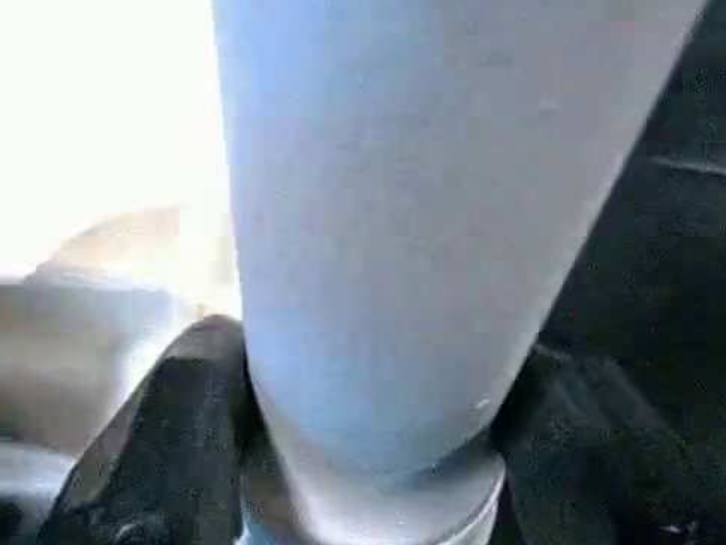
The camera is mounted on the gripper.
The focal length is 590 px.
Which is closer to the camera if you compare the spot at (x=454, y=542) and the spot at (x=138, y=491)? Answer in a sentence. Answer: Pretty sure it's the spot at (x=138, y=491).
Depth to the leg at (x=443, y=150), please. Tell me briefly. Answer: Roughly 5.2 cm.
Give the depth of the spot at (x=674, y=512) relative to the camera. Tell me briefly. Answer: Roughly 6.5 cm from the viewpoint.
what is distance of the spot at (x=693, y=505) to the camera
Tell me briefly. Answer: Around 6.5 cm.
